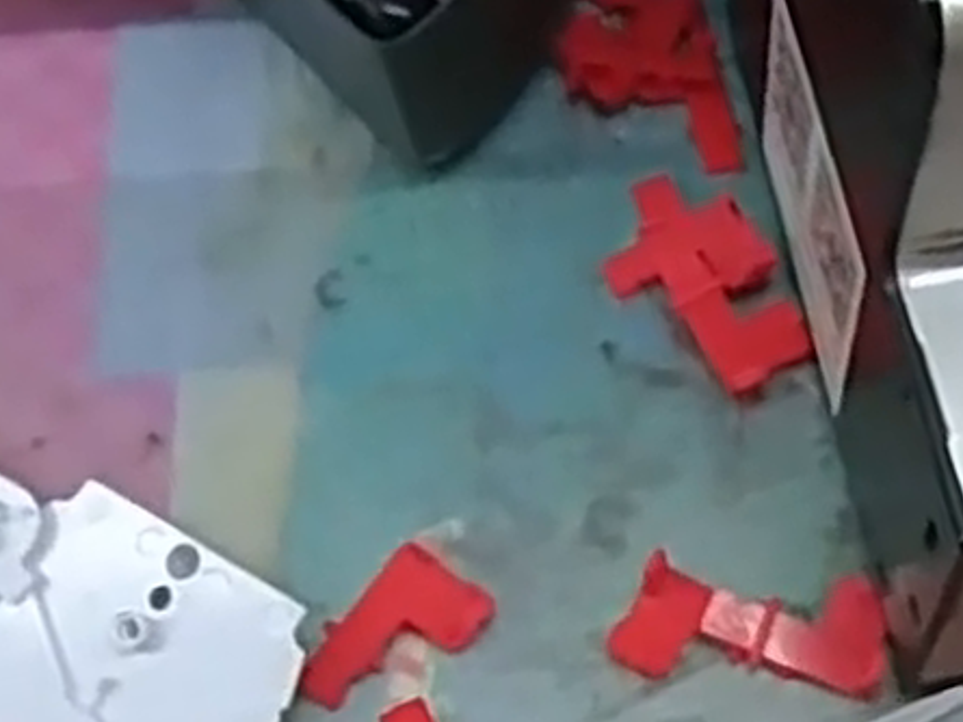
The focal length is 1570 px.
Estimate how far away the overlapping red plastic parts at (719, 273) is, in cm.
36.8
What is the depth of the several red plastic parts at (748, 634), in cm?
32.8
